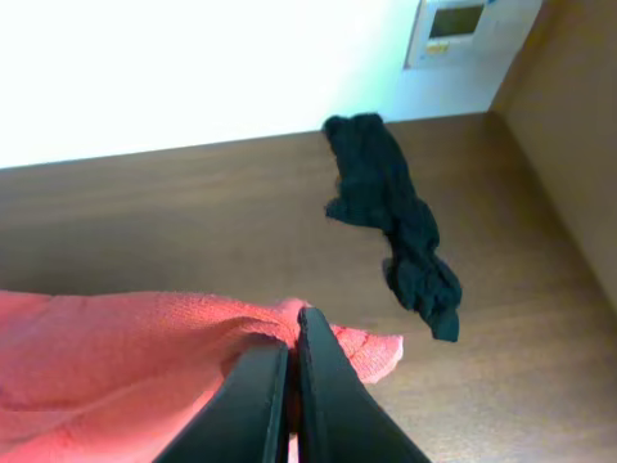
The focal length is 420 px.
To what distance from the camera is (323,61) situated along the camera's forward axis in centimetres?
72.3

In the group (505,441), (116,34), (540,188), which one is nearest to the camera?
(505,441)

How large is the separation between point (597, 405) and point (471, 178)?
1.361ft

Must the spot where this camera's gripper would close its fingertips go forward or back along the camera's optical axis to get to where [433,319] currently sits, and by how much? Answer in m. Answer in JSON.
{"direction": "forward", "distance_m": 0.535}

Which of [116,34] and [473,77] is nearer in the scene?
[116,34]

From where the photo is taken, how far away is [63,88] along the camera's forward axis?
2.203ft

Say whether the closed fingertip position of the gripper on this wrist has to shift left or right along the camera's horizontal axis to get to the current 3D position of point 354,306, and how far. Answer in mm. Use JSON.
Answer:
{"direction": "right", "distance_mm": 74}

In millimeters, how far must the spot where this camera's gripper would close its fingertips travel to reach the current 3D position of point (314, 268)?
596

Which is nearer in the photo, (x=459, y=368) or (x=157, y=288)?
(x=459, y=368)

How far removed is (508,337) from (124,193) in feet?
2.275

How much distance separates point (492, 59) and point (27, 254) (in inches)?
35.54

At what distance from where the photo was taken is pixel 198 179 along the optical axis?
0.783 meters

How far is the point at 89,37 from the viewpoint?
2.004 feet

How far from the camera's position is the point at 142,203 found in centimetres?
74.9

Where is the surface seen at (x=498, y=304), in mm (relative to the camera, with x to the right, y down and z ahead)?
(297, 114, 665)

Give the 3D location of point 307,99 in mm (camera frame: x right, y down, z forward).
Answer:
(-2, -249, 787)

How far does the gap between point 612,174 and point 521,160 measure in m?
0.203

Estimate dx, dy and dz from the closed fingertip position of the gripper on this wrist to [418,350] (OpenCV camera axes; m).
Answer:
(0.165, 0.141, 0.526)

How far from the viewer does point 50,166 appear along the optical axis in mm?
789

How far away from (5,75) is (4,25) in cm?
9.0

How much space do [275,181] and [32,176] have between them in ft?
1.533

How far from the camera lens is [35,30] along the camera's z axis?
1.919 ft

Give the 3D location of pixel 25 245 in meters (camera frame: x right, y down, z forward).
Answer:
(-0.488, 0.023, 0.693)

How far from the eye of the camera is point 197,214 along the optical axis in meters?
0.740

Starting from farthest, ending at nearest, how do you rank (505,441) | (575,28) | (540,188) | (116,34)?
(540,188)
(575,28)
(116,34)
(505,441)

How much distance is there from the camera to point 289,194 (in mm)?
771

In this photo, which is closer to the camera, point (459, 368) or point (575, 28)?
point (459, 368)
